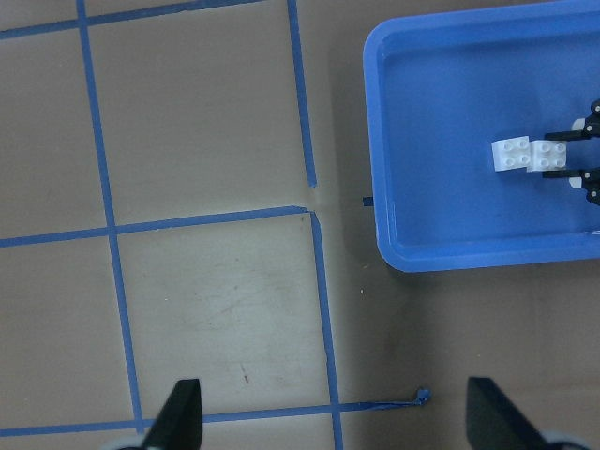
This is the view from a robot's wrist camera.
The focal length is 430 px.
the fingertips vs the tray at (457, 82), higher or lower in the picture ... lower
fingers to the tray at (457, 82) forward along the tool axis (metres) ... 0.339
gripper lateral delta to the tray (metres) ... right 0.154
